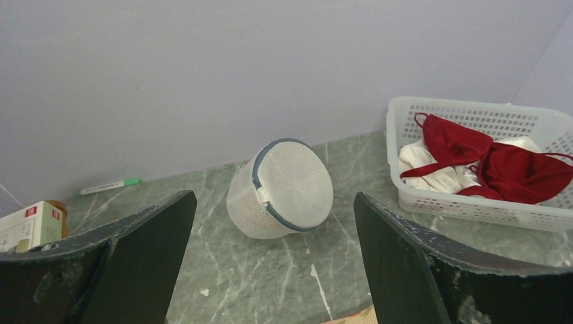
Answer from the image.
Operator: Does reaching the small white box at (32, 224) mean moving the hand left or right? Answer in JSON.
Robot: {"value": "left"}
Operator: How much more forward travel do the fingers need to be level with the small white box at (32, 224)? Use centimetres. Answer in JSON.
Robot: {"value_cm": 7.4}
